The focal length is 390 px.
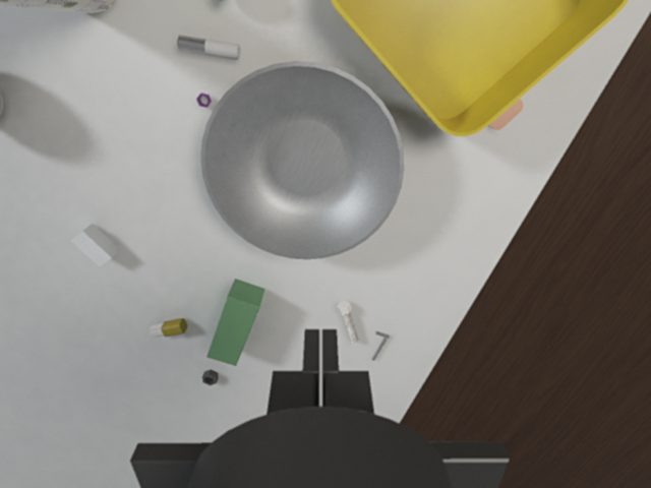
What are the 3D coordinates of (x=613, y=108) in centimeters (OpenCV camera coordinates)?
(73.8, -34.8, 99.6)

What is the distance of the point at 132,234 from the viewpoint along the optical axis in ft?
1.216

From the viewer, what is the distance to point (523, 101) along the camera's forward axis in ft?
0.996

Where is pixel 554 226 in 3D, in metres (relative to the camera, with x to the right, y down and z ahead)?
(0.682, -0.053, 1.157)

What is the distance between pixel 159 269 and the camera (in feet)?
1.276

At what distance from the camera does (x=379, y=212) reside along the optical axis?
316mm

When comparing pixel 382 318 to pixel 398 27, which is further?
pixel 382 318

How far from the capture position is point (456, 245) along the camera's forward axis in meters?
0.366

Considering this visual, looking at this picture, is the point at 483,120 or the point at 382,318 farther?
the point at 382,318

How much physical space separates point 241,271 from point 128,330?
0.155 meters

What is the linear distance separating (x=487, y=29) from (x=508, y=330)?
1.275 meters

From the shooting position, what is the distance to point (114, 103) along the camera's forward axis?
314 millimetres

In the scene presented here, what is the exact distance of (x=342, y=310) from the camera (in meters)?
0.391

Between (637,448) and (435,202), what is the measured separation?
197.4 cm

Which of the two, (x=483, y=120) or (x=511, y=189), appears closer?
(x=483, y=120)

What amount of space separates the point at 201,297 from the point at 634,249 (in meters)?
1.326

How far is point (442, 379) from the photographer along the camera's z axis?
147.2 centimetres
